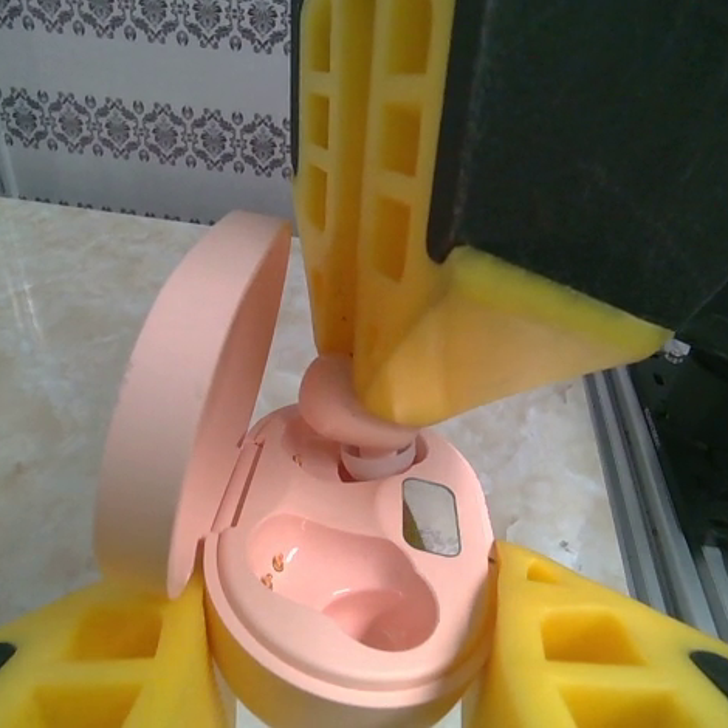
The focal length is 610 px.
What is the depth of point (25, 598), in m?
0.30
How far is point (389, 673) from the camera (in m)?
0.07
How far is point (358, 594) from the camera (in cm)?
8.1
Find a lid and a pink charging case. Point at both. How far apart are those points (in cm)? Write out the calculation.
Lid: at (194, 411), depth ≈ 5.6 cm
Pink charging case: at (324, 668), depth ≈ 6.5 cm
Gap in the image plane ≈ 3.1 cm
Depth gap = 6.5 − 5.6 = 0.9 cm
Straight-line distance = √(gap in the image plane² + depth gap²) = √(3.1² + 0.9²) = 3.2 cm
